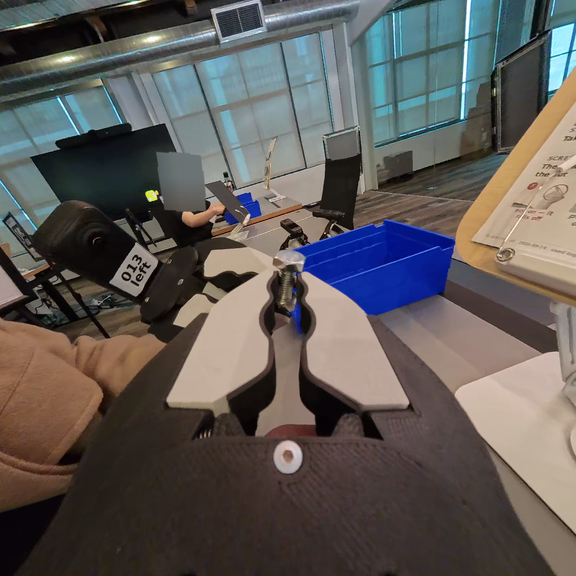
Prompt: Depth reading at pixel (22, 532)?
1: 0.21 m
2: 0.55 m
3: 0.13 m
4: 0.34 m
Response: 1

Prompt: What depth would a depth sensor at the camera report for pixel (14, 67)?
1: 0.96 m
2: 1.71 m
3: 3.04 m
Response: 3

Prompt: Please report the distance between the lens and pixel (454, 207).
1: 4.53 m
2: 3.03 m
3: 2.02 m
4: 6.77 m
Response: 2

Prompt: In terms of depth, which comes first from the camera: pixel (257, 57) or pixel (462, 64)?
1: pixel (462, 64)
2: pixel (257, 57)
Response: 2

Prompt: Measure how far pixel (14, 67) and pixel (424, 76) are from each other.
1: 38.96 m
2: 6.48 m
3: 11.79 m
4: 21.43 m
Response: 2

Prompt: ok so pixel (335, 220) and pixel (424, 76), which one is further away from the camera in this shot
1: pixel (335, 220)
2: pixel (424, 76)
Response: 2

